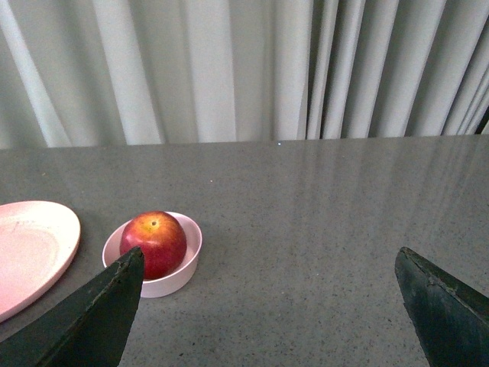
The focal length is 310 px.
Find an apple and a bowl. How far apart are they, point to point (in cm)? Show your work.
Apple: pixel (155, 231), depth ≈ 35.6 cm
Bowl: pixel (160, 287), depth ≈ 35.3 cm
Difference across the image ≈ 6.5 cm
Depth difference = 35.6 − 35.3 = 0.3 cm
Distance = √(difference across the image² + depth difference²) = √(6.5² + 0.3²) = 6.5 cm
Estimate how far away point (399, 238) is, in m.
0.448
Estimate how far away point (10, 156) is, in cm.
69.1
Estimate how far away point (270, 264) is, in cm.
40.6
